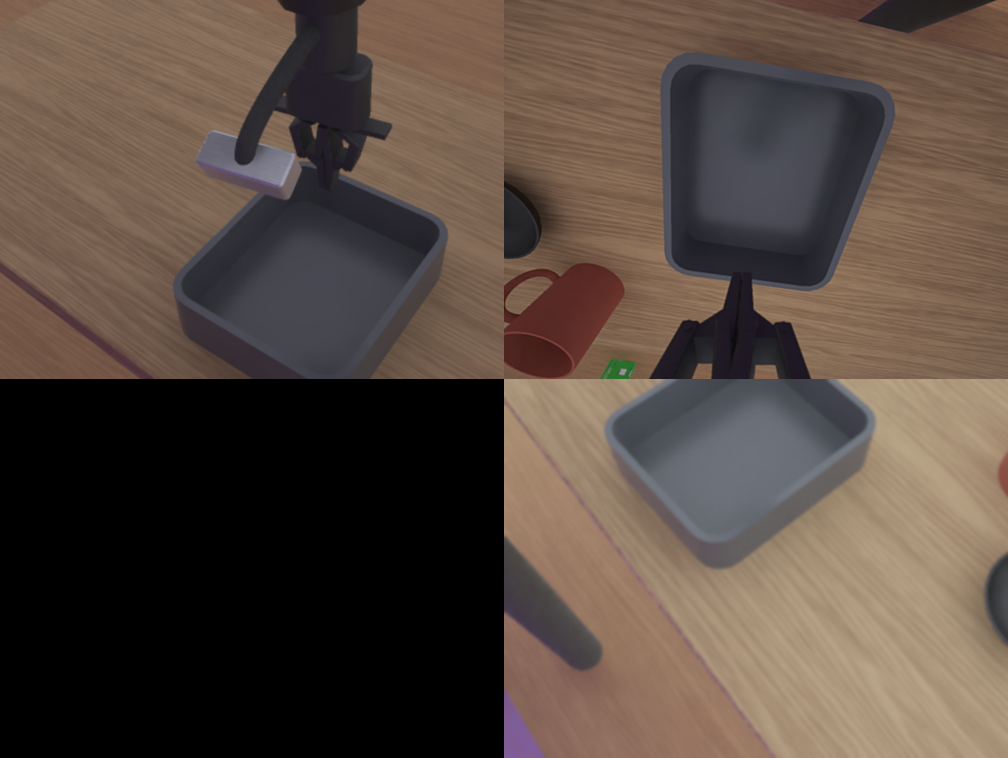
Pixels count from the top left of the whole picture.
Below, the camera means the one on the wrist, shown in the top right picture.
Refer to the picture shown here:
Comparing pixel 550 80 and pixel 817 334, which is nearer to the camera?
pixel 550 80

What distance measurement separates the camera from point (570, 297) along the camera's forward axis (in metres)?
0.281

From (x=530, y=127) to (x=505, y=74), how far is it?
53mm

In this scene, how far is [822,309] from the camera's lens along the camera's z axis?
0.355 meters

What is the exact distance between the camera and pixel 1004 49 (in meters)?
0.882

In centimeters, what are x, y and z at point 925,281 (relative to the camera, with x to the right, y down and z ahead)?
(24.8, 13.4, 32.5)

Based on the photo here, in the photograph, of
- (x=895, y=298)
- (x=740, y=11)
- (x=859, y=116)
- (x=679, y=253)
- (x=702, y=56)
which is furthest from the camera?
(x=895, y=298)

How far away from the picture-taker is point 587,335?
27.5 centimetres

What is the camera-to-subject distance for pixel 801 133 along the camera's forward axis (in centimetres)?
24.0

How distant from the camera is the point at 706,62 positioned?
167 millimetres

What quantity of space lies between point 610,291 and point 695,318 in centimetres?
14.0

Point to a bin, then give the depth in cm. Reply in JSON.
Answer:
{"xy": [764, 168], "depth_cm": 25.7}

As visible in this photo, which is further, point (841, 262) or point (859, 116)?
point (841, 262)

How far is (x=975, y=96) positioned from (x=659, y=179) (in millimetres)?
349

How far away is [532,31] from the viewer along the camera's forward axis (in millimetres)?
211

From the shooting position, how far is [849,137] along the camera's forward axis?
0.787ft

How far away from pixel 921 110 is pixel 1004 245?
0.233 meters

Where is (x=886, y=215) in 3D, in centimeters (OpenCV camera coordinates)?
(16.5, 3.2, 28.1)

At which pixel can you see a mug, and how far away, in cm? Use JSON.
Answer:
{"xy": [559, 320], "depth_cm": 25.8}
